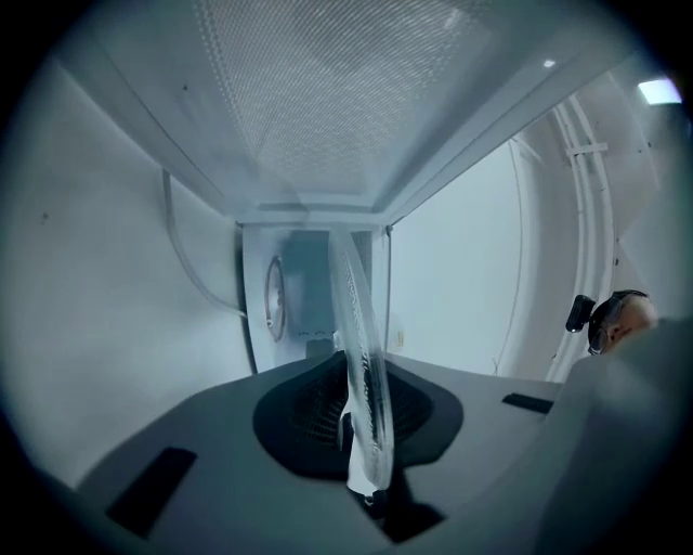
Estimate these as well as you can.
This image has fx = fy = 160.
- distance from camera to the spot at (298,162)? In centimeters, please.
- 10.7 centimeters
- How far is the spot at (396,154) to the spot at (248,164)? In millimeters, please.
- 112 millimeters
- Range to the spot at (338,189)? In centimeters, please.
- 15.2 centimeters
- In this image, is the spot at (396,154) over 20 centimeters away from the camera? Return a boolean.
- False
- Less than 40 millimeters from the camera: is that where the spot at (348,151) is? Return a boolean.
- False
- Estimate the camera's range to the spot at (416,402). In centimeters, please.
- 6.1 centimeters
